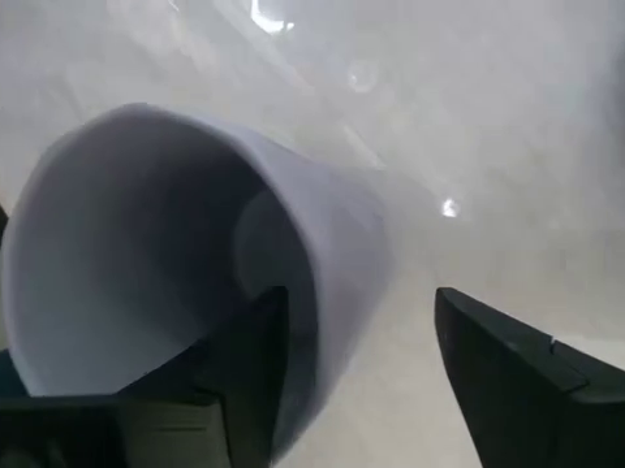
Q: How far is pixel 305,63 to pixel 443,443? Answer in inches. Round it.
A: Roughly 7 in
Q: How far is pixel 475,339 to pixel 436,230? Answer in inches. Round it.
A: Roughly 3 in
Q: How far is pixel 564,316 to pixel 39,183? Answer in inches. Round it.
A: Roughly 7 in
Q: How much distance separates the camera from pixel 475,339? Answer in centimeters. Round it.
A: Roughly 8 cm
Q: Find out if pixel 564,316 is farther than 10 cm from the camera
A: Yes
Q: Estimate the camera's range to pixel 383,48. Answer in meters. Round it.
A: Roughly 0.17 m
